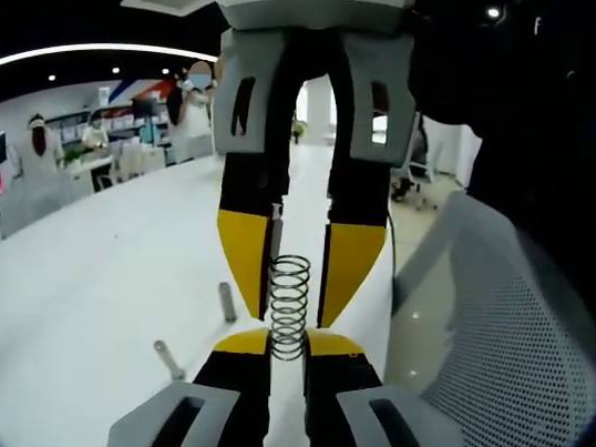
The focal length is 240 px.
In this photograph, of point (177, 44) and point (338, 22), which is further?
point (177, 44)

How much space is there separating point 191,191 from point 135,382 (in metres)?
0.711

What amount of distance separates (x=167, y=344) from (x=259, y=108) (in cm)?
26.8

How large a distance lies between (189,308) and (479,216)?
394mm

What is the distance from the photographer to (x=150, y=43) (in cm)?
245.2

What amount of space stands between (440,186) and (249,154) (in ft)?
13.976

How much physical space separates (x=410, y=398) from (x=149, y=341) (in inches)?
11.27

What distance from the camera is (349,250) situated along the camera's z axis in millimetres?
83

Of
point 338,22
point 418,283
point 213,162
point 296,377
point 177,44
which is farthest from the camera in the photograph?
point 177,44

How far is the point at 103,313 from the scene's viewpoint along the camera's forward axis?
0.235 meters

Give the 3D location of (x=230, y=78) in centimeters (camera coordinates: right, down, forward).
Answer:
(-2.8, -6.2, 8.4)

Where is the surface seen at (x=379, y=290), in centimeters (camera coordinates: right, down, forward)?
(12.0, 9.8, 32.3)

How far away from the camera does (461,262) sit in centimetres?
23.0

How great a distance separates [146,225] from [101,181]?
8.797ft

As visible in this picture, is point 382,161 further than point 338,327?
No

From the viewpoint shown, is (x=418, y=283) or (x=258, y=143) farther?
(x=418, y=283)

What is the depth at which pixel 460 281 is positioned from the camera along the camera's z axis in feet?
0.715

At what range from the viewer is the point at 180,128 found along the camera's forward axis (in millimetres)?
1383

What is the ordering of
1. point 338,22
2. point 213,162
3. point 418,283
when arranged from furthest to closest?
1. point 213,162
2. point 418,283
3. point 338,22

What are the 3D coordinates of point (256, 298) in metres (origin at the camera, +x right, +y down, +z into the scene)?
(-0.017, 0.031, 0.093)

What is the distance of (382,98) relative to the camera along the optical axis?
0.078 m

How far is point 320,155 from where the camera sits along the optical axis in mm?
1504

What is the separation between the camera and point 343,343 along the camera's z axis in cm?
8.9
